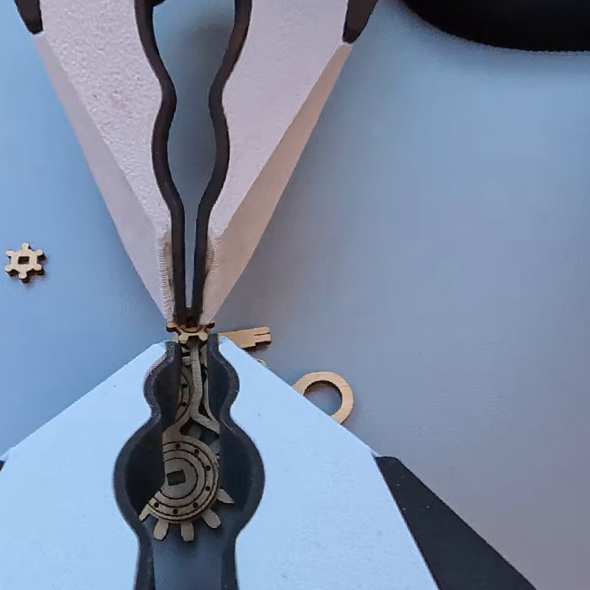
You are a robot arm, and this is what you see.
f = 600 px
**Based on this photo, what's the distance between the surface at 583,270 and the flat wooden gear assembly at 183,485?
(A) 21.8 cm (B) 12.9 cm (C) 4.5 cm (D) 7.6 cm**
B

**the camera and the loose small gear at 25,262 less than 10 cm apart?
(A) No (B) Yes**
A

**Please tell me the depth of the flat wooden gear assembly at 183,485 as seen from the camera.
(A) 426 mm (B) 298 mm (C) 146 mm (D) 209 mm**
C

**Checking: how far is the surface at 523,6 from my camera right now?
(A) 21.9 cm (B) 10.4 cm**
A

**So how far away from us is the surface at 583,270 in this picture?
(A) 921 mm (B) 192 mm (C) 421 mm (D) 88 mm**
B

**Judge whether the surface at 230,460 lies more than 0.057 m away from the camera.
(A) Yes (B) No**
A

